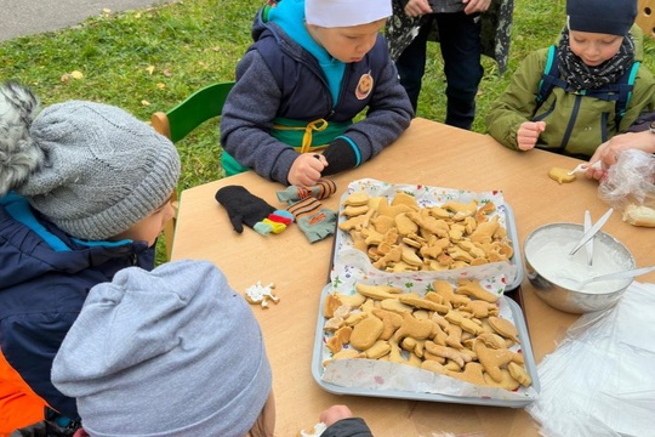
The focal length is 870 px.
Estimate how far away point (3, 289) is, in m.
1.39
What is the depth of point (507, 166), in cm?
186.7
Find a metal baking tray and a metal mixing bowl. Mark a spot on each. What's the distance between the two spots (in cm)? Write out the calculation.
Metal baking tray: pixel (426, 396), depth ≈ 137.1 cm
Metal mixing bowl: pixel (562, 267), depth ≈ 154.9 cm
Gap in the image plane ≈ 32.4 cm
Depth gap = 154.9 - 137.1 = 17.8 cm
Straight-line distance = √(gap in the image plane² + depth gap²) = √(32.4² + 17.8²) = 37.0 cm
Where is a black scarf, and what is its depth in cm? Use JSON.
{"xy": [588, 73], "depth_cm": 195.7}
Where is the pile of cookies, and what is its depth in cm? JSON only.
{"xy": [427, 330], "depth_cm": 142.5}
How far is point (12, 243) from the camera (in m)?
1.39
